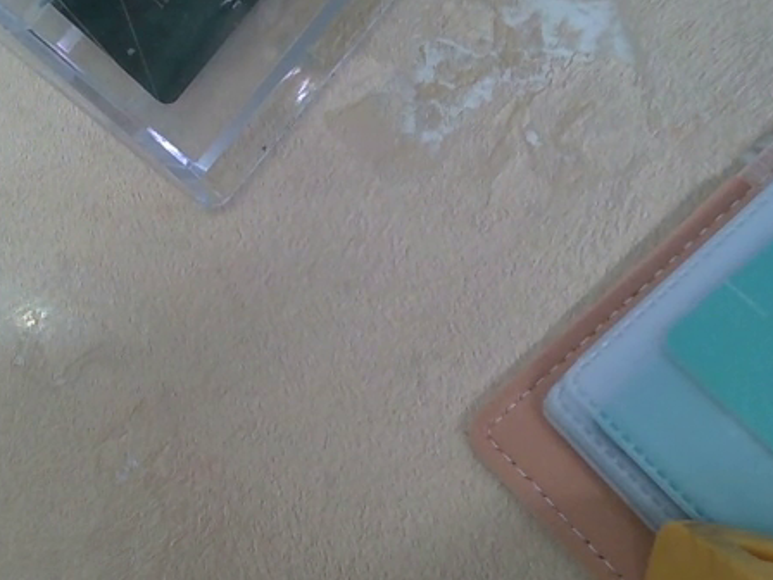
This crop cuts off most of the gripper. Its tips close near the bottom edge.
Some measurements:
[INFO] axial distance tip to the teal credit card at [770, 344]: 0.01 m
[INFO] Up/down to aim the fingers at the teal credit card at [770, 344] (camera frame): up
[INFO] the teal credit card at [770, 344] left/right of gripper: right
